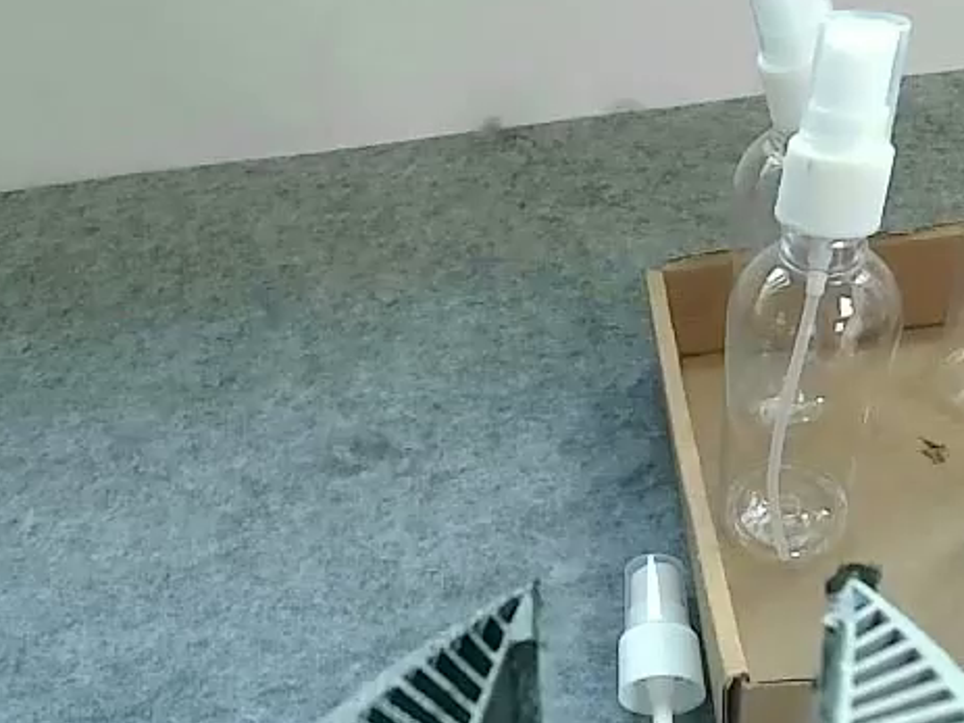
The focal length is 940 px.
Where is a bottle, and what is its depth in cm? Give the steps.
Pixel: (813, 305)
Edge pixels: (750, 264), (900, 306)
Span in the image = sqrt((900 - 750)^2 + (306 - 264)^2) = 156 px
True span: about 3.8 cm
Depth = focal length * true span / span in the image = 940 * 3.8 / 156 = 22.9 cm
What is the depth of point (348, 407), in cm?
34.1
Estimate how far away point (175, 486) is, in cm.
32.6
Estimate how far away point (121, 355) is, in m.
0.375
